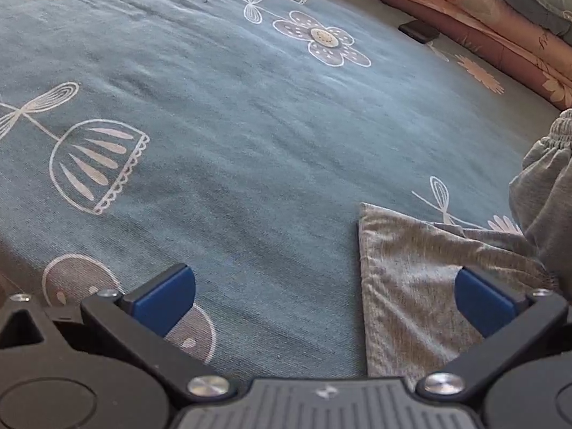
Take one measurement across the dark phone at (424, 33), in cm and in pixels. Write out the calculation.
Physical span ≈ 8.6 cm
Edge pixels: (404, 23), (435, 39)
Span in pixels = √((435 - 404)² + (39 - 23)²) = 35 px
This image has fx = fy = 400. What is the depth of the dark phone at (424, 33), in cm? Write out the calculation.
Depth = focal length × physical span / span in pixels = 400 × 8.6 / 35 = 98.3 cm
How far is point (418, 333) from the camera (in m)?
0.292
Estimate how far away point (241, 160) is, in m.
0.367
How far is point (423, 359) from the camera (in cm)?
28.0
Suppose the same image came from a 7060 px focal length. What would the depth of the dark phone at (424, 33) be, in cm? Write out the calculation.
Depth = focal length × physical span / span in pixels = 7060 × 8.6 / 35 = 1734.7 cm
